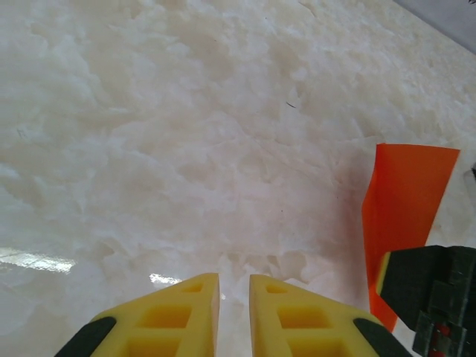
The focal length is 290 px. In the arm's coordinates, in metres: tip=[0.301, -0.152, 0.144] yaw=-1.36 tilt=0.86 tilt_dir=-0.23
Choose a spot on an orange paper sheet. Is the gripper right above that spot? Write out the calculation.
Orange paper sheet: at (396, 230)
Where the gripper would land: (151, 277)
Error right in the picture ≈ 0.175 m
Error up in the picture ≈ 0.037 m
Picture right, in the arm's axes = (cos(yaw), sin(yaw)) = (cos(-1.36), sin(-1.36)) = (0.209, -0.978)
Picture up, in the arm's axes = (-sin(yaw), cos(yaw)) = (0.978, 0.209)
Move = error right · picture right + error up · picture up = 0.175 · (0.209, -0.978) + 0.037 · (0.978, 0.209) = (0.073, -0.163) m
Target = tip + move = (0.301, -0.152) + (0.073, -0.163) = (0.374, -0.315) m
Distance to move = √(0.073² + (-0.163)²) = 0.179 m
Lined up (within 0.02 m)? 0.179 ≥ 0.02, so no
